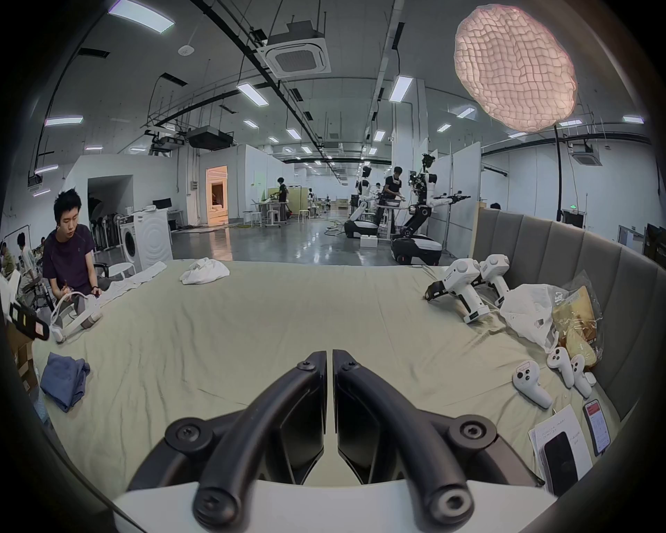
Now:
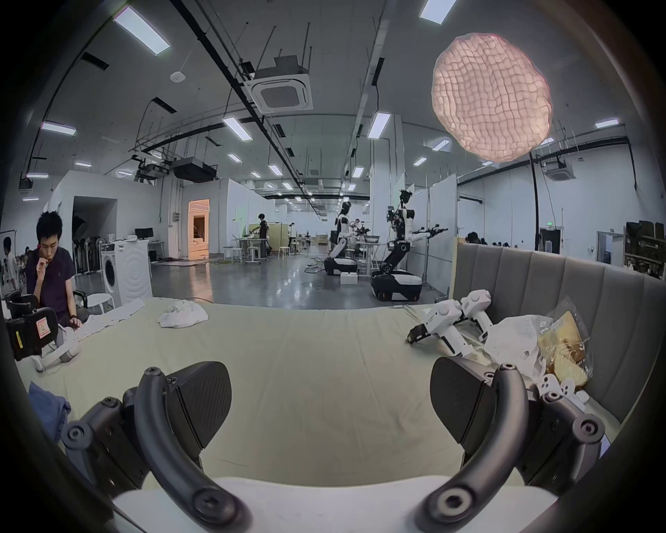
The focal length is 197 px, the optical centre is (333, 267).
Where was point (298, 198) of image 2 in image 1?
[317, 162]
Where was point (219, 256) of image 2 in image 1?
[238, 221]
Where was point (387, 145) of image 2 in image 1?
[410, 109]
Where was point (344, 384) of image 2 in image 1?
[361, 333]
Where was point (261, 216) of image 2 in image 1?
[280, 179]
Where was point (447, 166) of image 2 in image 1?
[472, 135]
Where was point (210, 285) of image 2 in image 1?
[230, 249]
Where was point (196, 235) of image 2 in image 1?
[214, 202]
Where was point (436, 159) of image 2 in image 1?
[461, 126]
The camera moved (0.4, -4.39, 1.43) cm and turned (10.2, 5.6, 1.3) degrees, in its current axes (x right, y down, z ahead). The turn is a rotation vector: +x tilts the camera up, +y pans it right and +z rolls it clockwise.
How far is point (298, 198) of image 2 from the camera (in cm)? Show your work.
Match in image 1: (317, 162)
Lens distortion: too large to triangulate
Depth by eye ~ 710.5 cm
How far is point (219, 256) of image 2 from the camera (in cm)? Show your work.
Match in image 1: (238, 221)
Lens distortion: too large to triangulate
Depth by eye ~ 630.3 cm
